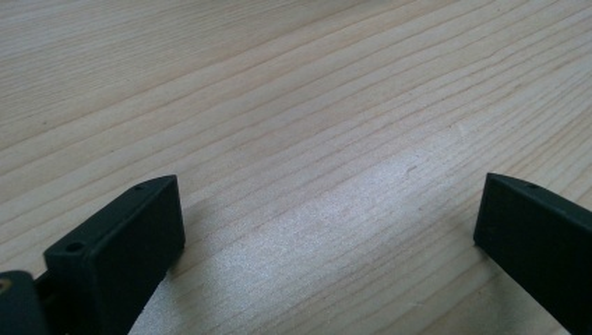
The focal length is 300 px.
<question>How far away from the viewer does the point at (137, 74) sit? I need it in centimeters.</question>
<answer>It's about 11.6 centimeters away.</answer>
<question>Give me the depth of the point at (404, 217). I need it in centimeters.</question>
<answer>Its depth is about 8.9 centimeters.</answer>
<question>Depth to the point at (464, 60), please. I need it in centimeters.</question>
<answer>Maybe 11.9 centimeters.</answer>
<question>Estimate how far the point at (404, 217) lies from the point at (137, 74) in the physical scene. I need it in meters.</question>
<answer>0.109 meters</answer>
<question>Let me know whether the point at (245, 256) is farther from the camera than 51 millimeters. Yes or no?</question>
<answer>Yes.</answer>
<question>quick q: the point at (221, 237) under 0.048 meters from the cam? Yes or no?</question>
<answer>No.</answer>
